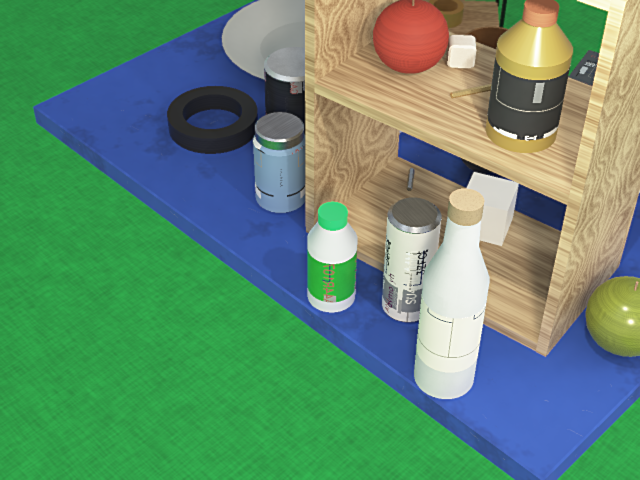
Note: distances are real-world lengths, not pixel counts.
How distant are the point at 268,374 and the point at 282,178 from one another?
111.9 cm

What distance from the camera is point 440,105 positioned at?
1.047 meters

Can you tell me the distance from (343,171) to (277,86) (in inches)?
5.73

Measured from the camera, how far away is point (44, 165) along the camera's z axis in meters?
2.783

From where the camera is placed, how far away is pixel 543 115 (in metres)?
0.964

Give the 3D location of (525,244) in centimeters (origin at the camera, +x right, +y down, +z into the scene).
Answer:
(23.1, 0.5, 119.0)

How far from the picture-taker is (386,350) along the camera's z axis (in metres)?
1.087

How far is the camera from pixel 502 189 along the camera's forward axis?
118.0 cm

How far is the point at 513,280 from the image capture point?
45.17 inches

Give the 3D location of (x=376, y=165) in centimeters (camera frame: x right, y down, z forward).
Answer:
(6.8, -8.9, 127.0)

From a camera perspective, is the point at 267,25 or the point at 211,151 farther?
the point at 267,25

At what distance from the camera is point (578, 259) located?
1022mm

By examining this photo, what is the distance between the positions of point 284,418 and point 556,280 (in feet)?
4.076

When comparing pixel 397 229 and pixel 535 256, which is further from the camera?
pixel 535 256

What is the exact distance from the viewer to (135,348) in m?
2.313

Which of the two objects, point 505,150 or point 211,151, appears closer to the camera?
point 505,150

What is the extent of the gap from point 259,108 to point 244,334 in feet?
3.357

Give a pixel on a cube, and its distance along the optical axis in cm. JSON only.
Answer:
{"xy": [495, 206], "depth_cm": 115.8}
